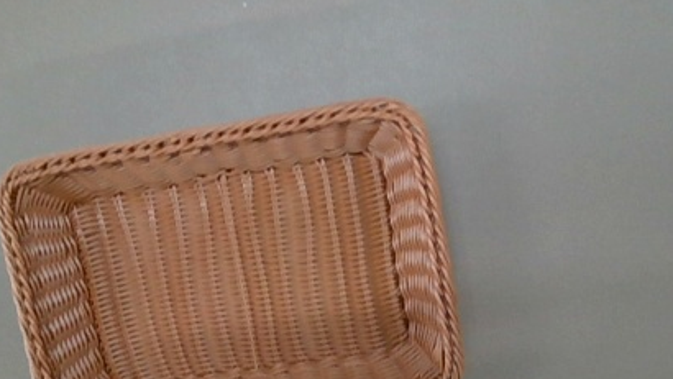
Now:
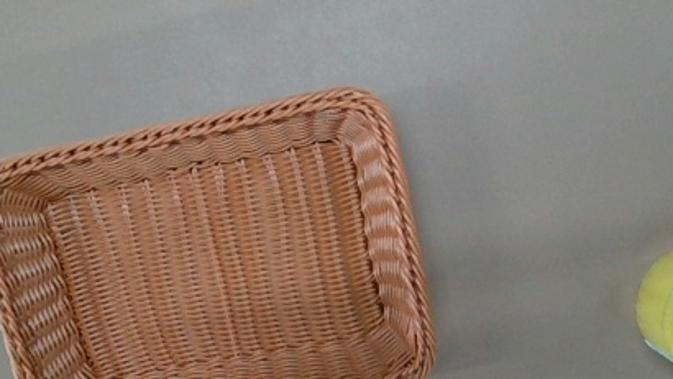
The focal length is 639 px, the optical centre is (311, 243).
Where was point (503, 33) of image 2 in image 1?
[537, 51]
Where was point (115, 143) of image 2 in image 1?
[147, 146]
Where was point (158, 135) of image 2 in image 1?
[190, 140]
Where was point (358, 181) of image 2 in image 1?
[388, 194]
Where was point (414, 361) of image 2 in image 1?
[441, 378]
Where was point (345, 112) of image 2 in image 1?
[379, 123]
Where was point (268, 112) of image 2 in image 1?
[302, 120]
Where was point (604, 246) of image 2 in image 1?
[635, 268]
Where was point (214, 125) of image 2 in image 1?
[247, 132]
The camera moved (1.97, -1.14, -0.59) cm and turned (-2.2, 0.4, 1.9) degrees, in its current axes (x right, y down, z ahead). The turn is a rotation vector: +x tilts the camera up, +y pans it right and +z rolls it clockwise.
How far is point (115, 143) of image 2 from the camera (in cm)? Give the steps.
Same point in image 1: (147, 146)
Lens distortion: small
Without the rotation = (147, 146) rotated by (2.2, -0.4, -1.9) degrees = (138, 126)
Disparity in x = 138 - 115 = 23 px
Pixels from centre = 138 - 311 = -173 px
Depth = (focal length * move right - pixels from centre * move ahead) / disparity = (639 * 1.97 - (-173) * (-0.59)) / 23 = (1258.83 - 102.07) / 23 = 1156.76 / 23 = 50.3 cm
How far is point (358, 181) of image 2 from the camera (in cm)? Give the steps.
Same point in image 1: (388, 194)
Lens distortion: small
Without the rotation = (388, 194) rotated by (2.2, -0.4, -1.9) degrees = (382, 167)
Disparity in x = 382 - 358 = 24 px
Pixels from centre = 382 - 311 = 71 px
Depth = (focal length * move right - pixels from centre * move ahead) / disparity = (639 * 1.97 - 71 * (-0.59)) / 24 = (1258.83 - (-41.89)) / 24 = 1300.72 / 24 = 54.2 cm
